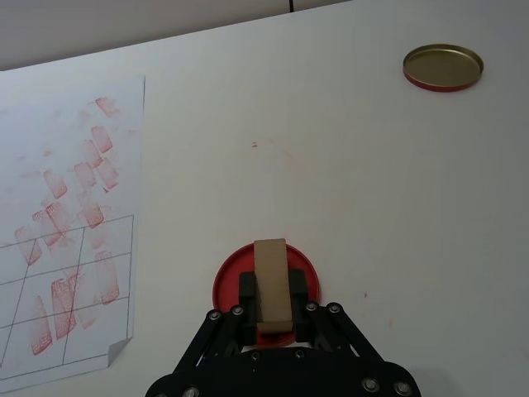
* **the stamp near [272, 277] length:** 1.9 inches
* **the stamp near [272, 277] width (real):** 0.6 inches
* **the stamp near [272, 277] depth from viewpoint:** 6.7 inches
